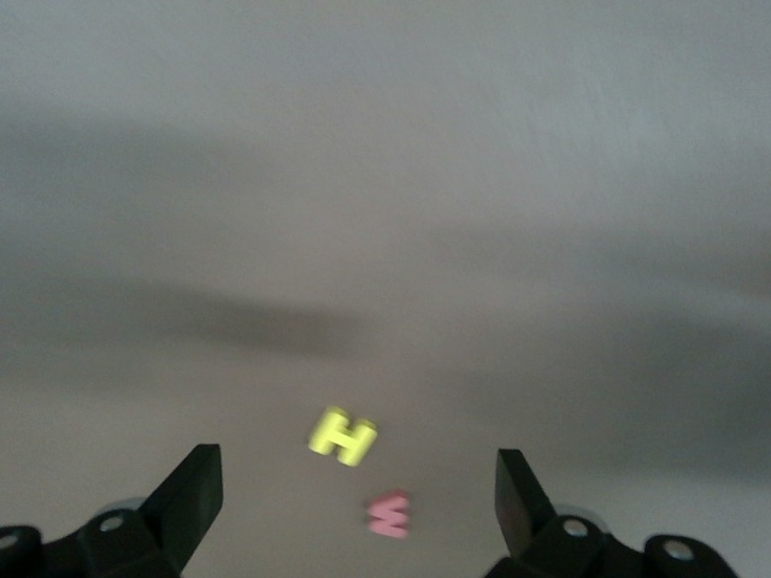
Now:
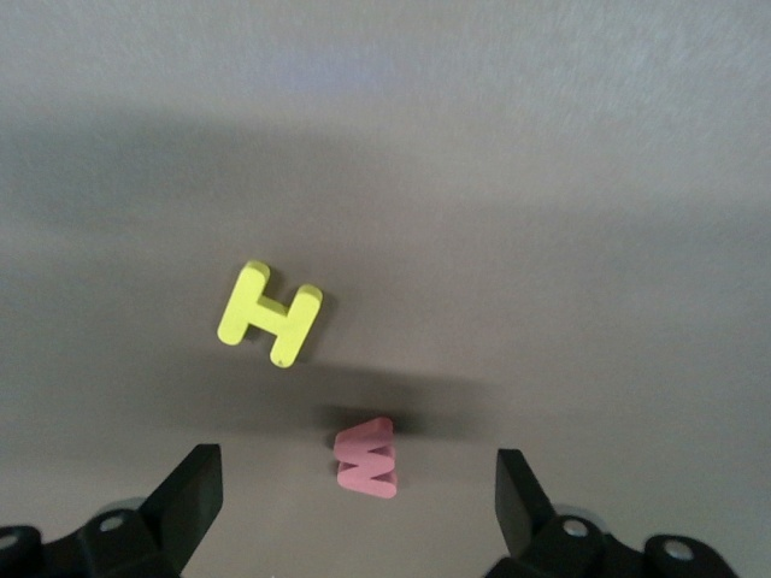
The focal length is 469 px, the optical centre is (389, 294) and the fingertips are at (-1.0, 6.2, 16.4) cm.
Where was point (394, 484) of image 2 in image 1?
[409, 530]
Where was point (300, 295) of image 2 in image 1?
[365, 428]
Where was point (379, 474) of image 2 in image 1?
[398, 524]
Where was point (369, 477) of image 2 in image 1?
[391, 526]
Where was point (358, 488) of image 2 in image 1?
[382, 532]
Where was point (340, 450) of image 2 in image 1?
[373, 510]
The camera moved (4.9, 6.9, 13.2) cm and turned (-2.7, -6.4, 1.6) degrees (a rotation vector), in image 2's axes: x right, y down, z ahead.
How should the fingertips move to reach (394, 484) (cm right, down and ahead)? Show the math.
In image 1: (409, 530)
Lens distortion: small
Corrected for the turn = (409, 530) rotated by (2.7, 6.4, -1.6) degrees = (467, 504)
Shift in x = 467 - 394 = 73 px
Pixels from centre = 467 - 389 = 78 px
Depth = (focal length * move right - pixels from centre * move ahead) / shift = (469 * 4.9 - 78 * 13.2) / 73 = (2298.1 - 1029.6) / 73 = 1268.5 / 73 = 17.4 cm
Right of the camera = (x - centre x) * depth / focal length = (394 - 389) * 17.4 / 469 = 0.2 cm
Down from the camera = (y - centre y) * depth / focal length = (484 - 294) * 17.4 / 469 = 7.0 cm
From the fingertips = (right, down, depth) - fingertips = (0.2, 7.0, 17.4) - (-1.0, 6.2, 16.4) = (1.2, 0.8, 1.0) cm
Would closing now pinch that exact spot? maybe
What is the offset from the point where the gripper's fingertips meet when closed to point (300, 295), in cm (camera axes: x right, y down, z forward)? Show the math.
In image 1: (365, 428)
Lens distortion: small
Corrected for the turn = (365, 428) rotated by (2.7, 6.4, -1.6) degrees = (421, 404)
Shift in x = 421 - 300 = 121 px
Pixels from centre = 421 - 389 = 32 px
Depth = (focal length * move right - pixels from centre * move ahead) / shift = (469 * 4.9 - 32 * 13.2) / 121 = (2298.1 - 422.4) / 121 = 1875.7 / 121 = 15.5 cm
Right of the camera = (x - centre x) * depth / focal length = (300 - 389) * 15.5 / 469 = -2.9 cm
Down from the camera = (y - centre y) * depth / focal length = (295 - 294) * 15.5 / 469 = 0.0 cm
From the fingertips = (right, down, depth) - fingertips = (-2.9, 0.0, 15.5) - (-1.0, 6.2, 16.4) = (-1.9, -6.2, -0.9) cm
Would closing now pinch that exact spot? no
